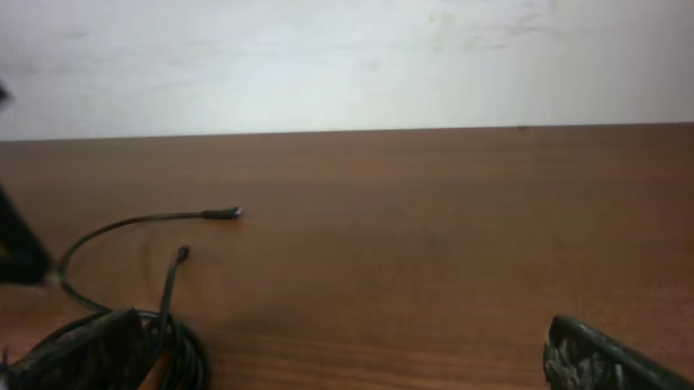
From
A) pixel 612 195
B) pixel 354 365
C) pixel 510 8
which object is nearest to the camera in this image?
pixel 354 365

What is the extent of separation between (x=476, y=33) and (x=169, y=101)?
18.84 inches

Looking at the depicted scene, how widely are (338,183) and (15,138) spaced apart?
0.646 m

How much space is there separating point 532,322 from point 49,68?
777 millimetres

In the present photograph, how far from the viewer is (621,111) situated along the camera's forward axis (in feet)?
1.862

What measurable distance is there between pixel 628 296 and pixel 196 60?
0.607m

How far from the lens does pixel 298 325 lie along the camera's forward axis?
32.3 cm

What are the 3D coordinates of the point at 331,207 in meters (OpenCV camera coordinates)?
(-0.017, 0.014, 0.462)

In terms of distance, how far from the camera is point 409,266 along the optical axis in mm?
368

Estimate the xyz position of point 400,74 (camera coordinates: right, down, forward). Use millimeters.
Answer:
(77, -172, 587)

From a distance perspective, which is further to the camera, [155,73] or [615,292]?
[155,73]

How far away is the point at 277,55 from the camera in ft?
1.966

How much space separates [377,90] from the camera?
0.603 metres

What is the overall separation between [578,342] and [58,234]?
536mm

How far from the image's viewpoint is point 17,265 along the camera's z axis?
19.4 cm

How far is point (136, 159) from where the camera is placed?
63.0cm

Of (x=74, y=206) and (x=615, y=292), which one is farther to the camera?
(x=74, y=206)

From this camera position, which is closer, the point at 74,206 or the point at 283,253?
the point at 283,253

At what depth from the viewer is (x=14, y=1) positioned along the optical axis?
0.615m

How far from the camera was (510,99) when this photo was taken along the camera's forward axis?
582 millimetres

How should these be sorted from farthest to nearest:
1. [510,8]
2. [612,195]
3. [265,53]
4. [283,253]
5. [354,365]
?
[265,53] > [510,8] > [612,195] > [283,253] > [354,365]

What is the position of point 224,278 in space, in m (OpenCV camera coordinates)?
(-0.111, 0.075, 0.378)

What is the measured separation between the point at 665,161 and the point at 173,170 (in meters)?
0.625
